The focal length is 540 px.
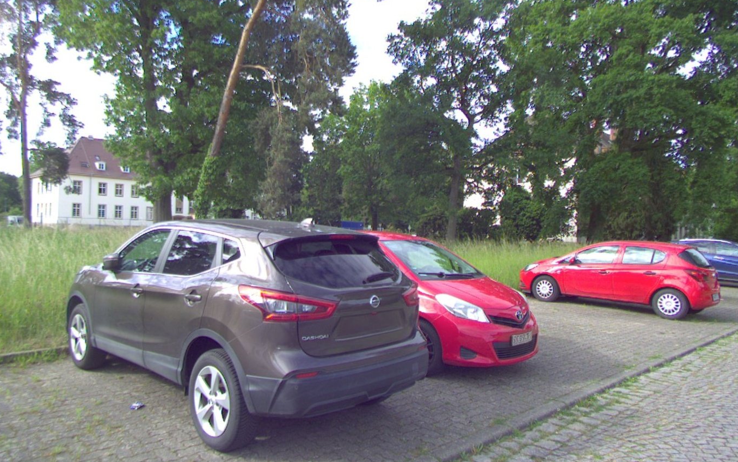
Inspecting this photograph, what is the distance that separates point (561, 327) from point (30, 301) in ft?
26.4

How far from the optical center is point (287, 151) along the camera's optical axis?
1022 inches

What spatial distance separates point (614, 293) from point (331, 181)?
155 feet

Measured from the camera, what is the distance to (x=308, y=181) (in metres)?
58.7

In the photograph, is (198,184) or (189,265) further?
(198,184)

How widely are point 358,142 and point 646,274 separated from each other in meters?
48.2

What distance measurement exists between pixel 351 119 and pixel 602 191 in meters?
27.8

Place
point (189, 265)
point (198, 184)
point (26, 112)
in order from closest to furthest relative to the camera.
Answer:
point (189, 265) < point (198, 184) < point (26, 112)

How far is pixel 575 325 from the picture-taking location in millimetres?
9636

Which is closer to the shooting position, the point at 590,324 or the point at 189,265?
the point at 189,265

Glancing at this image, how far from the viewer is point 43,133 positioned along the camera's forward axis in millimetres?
39730

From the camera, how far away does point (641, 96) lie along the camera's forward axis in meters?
36.5

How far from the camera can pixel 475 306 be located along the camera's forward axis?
5829mm

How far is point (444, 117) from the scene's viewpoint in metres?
31.8

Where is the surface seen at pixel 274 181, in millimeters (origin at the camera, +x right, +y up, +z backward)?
(-4675, 2342, -26222)

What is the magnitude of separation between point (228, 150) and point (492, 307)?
26.3 m

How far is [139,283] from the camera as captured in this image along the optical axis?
457cm

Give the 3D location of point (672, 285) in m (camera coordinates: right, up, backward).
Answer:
(6.05, -1.05, -11.59)

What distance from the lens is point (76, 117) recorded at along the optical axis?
39.8 metres

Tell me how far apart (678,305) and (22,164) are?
41.7m

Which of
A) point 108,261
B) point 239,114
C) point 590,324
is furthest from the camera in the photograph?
point 239,114

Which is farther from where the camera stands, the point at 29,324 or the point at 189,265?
the point at 29,324

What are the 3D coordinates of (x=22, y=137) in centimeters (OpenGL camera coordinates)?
(-2581, 673, -3777)
